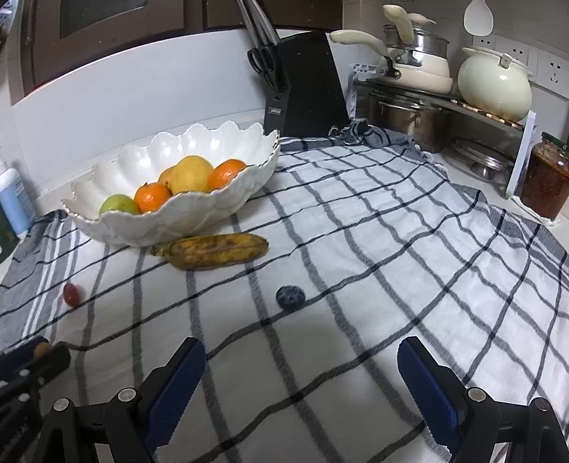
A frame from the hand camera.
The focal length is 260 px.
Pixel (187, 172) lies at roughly 27.3 centimetres from the camera.
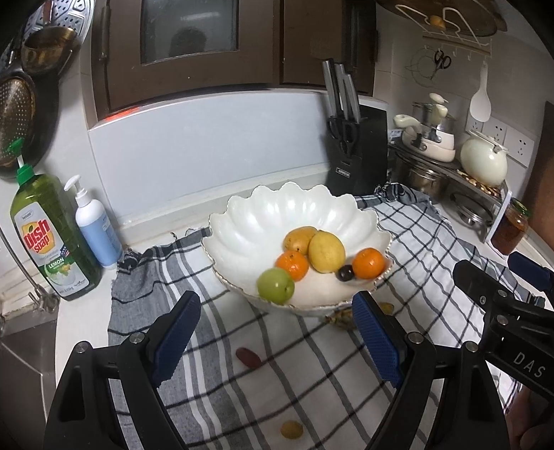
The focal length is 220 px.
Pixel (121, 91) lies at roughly 27.7 centimetres from the camera.
